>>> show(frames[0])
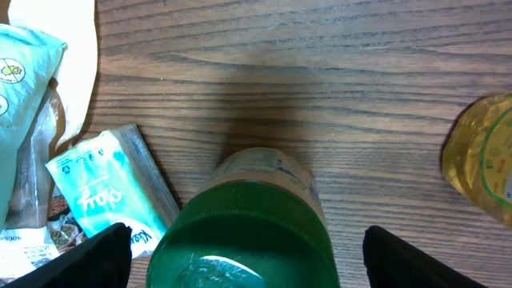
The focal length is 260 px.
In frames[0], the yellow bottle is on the right.
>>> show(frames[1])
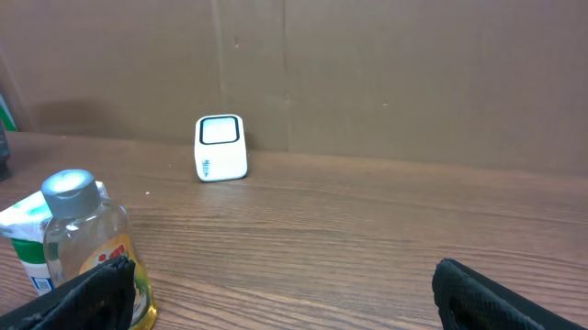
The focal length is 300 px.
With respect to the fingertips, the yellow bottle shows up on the left side of the frame.
